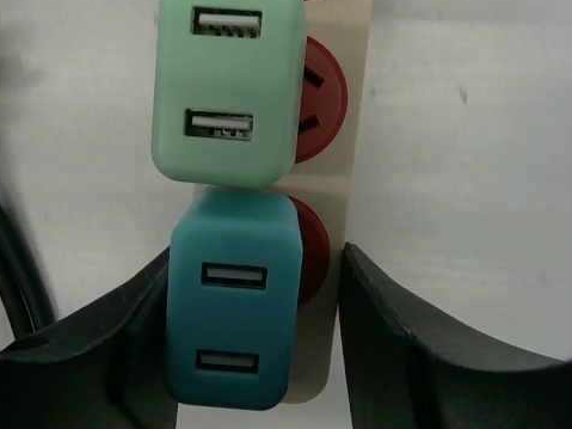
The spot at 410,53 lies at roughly 15.7 cm from the camera.
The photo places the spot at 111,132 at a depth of 16.5 cm.
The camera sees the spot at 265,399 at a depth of 9.7 cm.
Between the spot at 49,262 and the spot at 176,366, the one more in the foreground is the spot at 176,366.
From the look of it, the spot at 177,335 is 9.4 cm from the camera.
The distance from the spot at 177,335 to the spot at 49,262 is 10.8 cm.
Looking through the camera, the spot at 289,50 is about 8.7 cm away.
